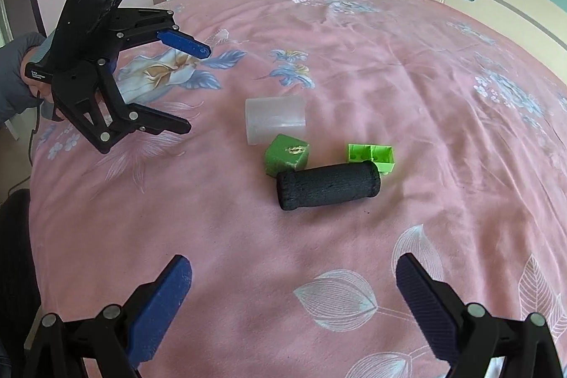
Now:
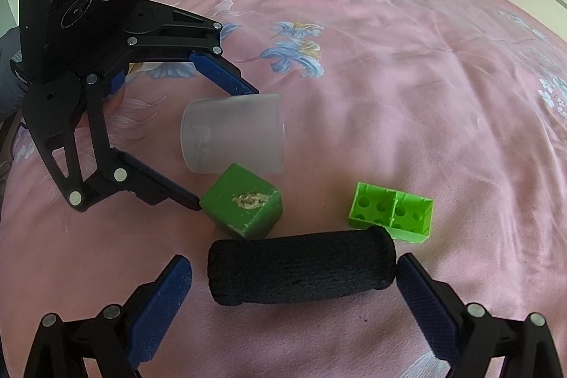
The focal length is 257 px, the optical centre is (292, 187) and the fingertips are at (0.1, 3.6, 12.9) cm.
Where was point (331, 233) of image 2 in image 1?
[343, 164]
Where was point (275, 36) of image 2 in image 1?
[275, 60]
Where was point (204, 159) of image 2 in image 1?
[258, 135]
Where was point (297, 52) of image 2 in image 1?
[294, 72]
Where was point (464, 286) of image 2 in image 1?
[422, 195]
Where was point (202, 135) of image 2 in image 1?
[257, 118]
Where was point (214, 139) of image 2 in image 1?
[264, 122]
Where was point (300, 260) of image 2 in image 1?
[330, 174]
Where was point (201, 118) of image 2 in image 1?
[255, 109]
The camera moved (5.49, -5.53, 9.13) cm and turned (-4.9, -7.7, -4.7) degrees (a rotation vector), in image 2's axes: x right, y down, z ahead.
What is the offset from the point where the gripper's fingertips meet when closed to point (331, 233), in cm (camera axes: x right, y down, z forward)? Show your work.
In image 1: (343, 164)
Lens distortion: small
With the camera's turn undone = (343, 164) rotated by (4.9, 7.7, 4.7) degrees = (384, 146)
Shift in y = 146 - 233 = -87 px
Pixels from centre = 146 - 187 = -41 px
Depth = (focal length × move down - pixels from centre × move ahead) / shift = (257 × (-5.53) - (-41) × 9.13) / (-87) = (-1421.21 - (-374.33)) / (-87) = -1046.88 / (-87) = 12.0 cm
Right of the camera = (x - centre x) × depth / focal length = (331 - 292) × 12.0 / 257 = 1.8 cm
Down from the camera = (y - centre y) × depth / focal length = (233 - 187) × 12.0 / 257 = 2.1 cm
Offset = (right, down, depth) - fingertips = (1.8, 2.1, 12.0) - (0.1, 3.6, 12.9) = (1.7, -1.5, -0.9) cm
Would closing now pinch that exact spot? maybe
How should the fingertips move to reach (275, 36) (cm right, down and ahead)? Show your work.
In image 1: (275, 60)
Lens distortion: significant, but it mostly cancels in the depth
With the camera's turn undone = (275, 60) rotated by (4.9, 7.7, 4.7) degrees = (322, 31)
Shift in x = 322 - 275 = 47 px
Pixels from centre = 322 - 292 = 30 px
Depth = (focal length × move right - pixels from centre × move ahead) / shift = (257 × 5.49 - 30 × 9.13) / 47 = (1410.93 - 273.9) / 47 = 1137.03 / 47 = 24.2 cm
Right of the camera ≈ -1.9 cm
Down from the camera ≈ -16.3 cm
Offset = (right, down, depth) - fingertips = (-1.9, -16.3, 24.2) - (0.1, 3.6, 12.9) = (-2.0, -19.9, 11.3) cm
Would closing now pinch that exact spot? no
